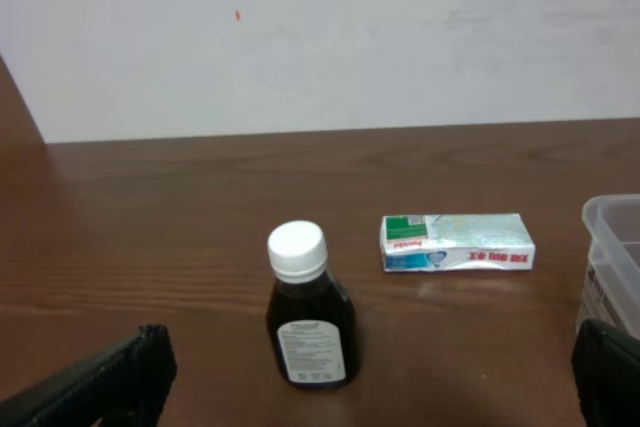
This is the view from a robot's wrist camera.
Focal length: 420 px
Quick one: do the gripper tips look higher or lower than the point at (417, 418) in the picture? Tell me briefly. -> In the picture, the gripper tips appear higher than the point at (417, 418).
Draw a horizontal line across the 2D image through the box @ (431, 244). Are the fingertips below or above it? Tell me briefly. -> In the 2D image, the fingertips are below the box @ (431, 244).
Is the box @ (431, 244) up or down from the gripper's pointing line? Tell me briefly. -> The gripper should go down.
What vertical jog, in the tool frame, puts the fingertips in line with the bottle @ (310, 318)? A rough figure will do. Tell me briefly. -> Move the gripper 9 centimeters down.
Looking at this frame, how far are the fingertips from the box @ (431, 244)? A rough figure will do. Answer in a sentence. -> The Euclidean distance from the gripper fingertips to the box @ (431, 244) is 25 centimeters.
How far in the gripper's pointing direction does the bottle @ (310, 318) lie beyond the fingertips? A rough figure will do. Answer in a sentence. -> Along where the gripper points, the separation between its tips and the bottle @ (310, 318) is 11 centimeters.
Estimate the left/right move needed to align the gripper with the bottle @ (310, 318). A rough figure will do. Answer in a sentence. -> Relative to the jaws, the side-to-side position of the bottle @ (310, 318) is 3 centimeters left.
